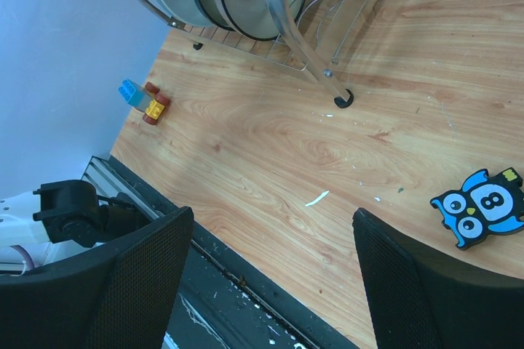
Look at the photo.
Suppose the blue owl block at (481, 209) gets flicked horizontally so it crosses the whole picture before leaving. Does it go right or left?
left
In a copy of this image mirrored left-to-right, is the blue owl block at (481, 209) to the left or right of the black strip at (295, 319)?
left
